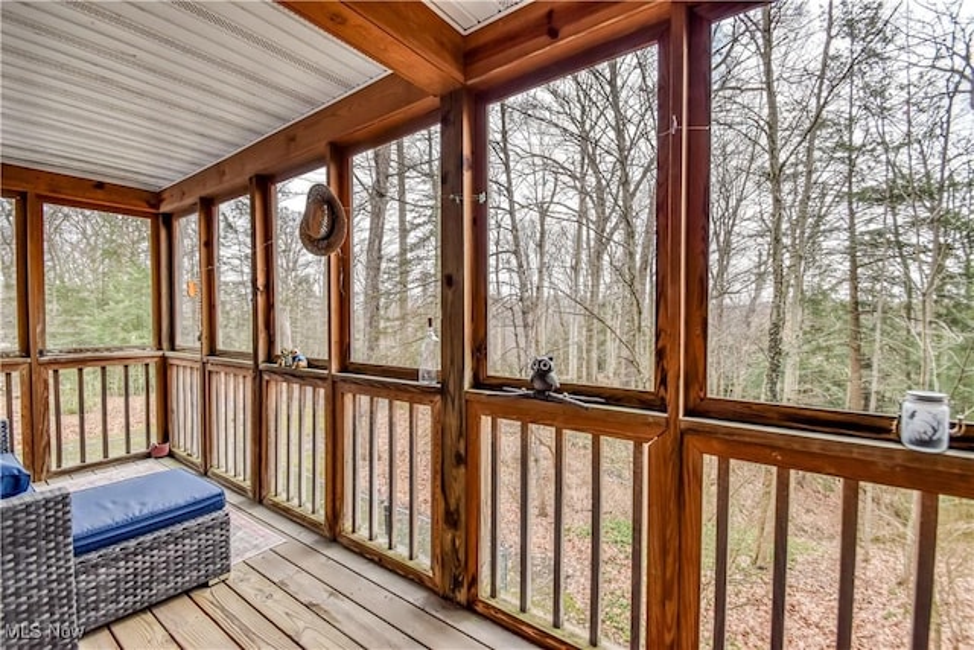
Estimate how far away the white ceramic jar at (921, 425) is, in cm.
111.7
